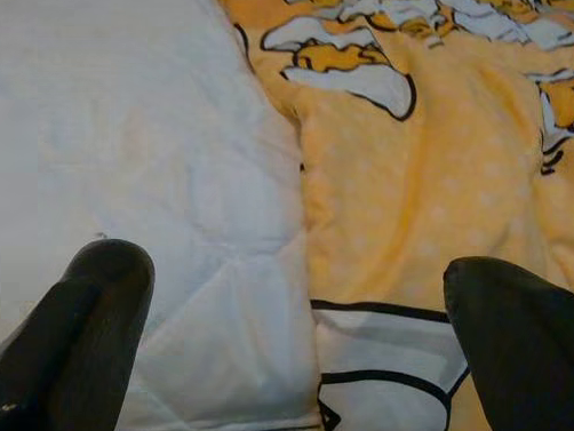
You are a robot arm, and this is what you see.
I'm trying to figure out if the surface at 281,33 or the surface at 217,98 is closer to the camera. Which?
surface at 217,98
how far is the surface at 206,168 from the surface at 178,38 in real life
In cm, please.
25.1
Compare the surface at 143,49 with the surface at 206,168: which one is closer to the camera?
surface at 206,168
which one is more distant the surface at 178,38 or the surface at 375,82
surface at 178,38
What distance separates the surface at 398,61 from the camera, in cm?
49.8
